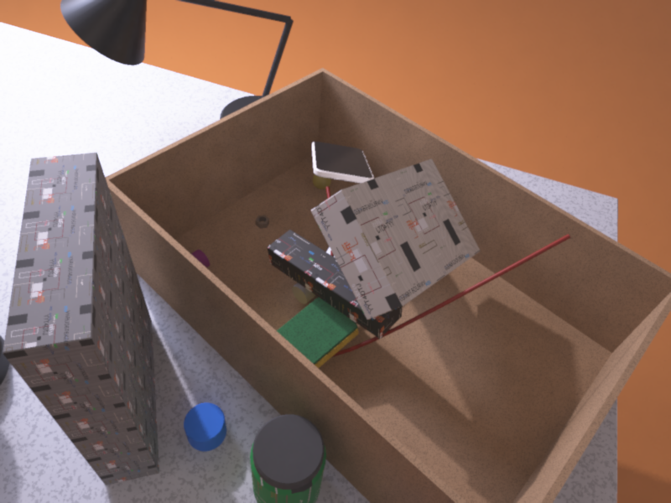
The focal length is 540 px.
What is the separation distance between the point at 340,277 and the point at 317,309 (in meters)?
0.06

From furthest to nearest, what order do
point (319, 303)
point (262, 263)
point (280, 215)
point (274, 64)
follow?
point (274, 64) → point (280, 215) → point (262, 263) → point (319, 303)

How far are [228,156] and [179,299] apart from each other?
0.778 feet

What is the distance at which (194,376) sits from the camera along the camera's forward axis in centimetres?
69.0

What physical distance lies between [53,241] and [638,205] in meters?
1.97

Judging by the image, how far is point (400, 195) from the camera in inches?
26.57

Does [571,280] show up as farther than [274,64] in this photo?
No

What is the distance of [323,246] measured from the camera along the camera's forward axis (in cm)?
84.7

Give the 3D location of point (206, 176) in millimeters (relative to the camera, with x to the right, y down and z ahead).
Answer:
(-192, -112, 801)

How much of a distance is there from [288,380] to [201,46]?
2.10 metres

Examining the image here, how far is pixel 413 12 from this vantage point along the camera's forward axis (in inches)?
106.77

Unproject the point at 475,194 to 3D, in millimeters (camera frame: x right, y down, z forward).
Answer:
(204, -83, 780)

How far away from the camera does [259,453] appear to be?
519 mm

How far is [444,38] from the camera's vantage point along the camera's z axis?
2.56 meters

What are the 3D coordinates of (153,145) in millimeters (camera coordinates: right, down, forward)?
(-328, -192, 971)

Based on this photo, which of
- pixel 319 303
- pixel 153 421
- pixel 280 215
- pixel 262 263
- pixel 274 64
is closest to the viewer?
pixel 153 421

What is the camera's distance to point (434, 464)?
0.64 metres

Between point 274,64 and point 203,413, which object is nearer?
point 203,413

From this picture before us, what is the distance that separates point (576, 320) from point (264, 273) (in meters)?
0.46

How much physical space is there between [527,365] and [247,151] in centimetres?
51.9

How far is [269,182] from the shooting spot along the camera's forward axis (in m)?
0.93

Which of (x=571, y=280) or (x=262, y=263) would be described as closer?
(x=571, y=280)

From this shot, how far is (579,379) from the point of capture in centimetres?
73.1
